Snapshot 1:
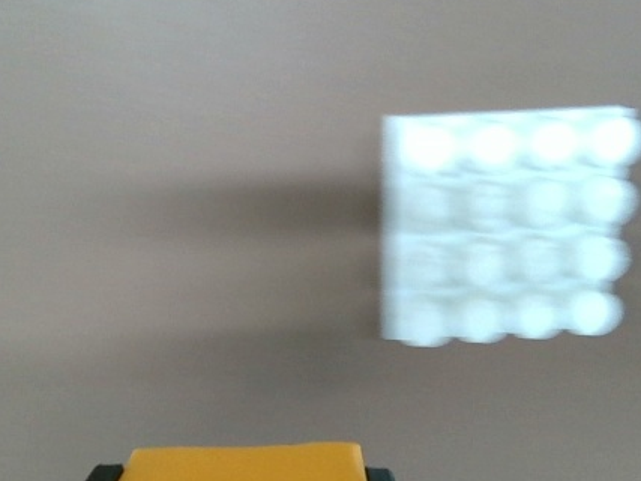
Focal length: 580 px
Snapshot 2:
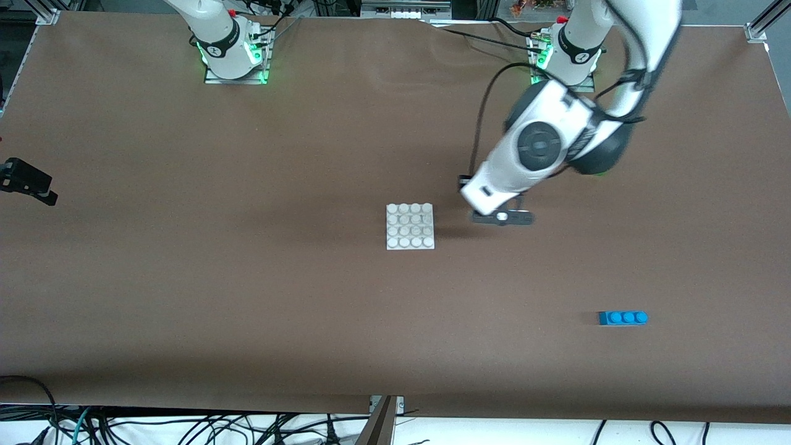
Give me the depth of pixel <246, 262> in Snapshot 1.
32.1 cm from the camera.
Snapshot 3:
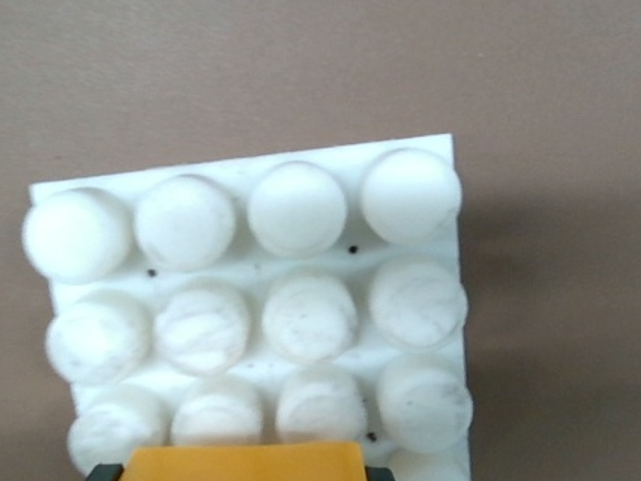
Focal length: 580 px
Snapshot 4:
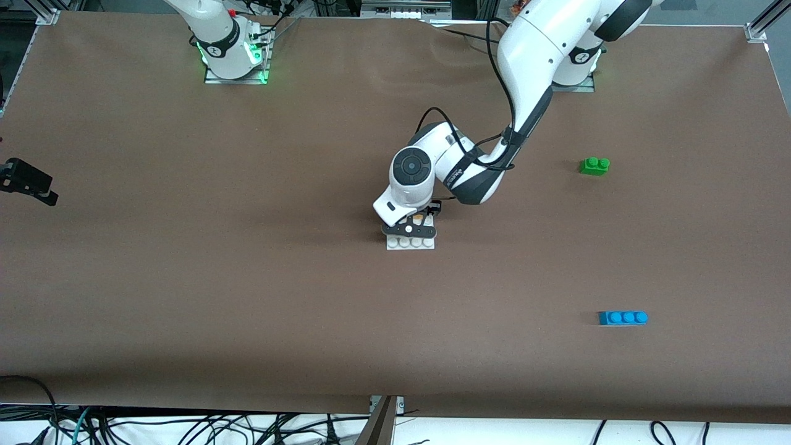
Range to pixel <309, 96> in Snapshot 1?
Roughly 29.9 cm.
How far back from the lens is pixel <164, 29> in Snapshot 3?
Approximately 16.0 cm.
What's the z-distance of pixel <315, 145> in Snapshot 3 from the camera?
17.1 cm, roughly.
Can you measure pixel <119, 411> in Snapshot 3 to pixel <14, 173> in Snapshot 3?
Approximately 7.6 cm.
